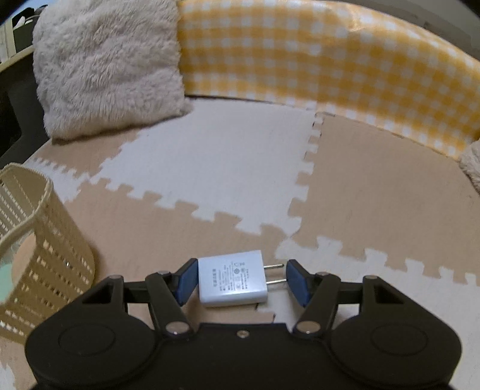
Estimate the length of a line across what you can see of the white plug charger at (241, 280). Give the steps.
Physical size ≈ 3.4 cm
Edges: (239, 253), (244, 304)
Size in pixels = √((244 − 239)² + (304 − 253)²) = 51 px
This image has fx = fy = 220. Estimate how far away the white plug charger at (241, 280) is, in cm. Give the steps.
Distance from the camera = focal length × physical size / size in pixels = 220 × 3.4 / 51 = 14.7 cm
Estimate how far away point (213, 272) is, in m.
0.139
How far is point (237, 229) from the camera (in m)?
0.208
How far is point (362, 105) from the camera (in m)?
0.337
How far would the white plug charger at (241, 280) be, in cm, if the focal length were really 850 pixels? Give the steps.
Distance from the camera = focal length × physical size / size in pixels = 850 × 3.4 / 51 = 56.7 cm
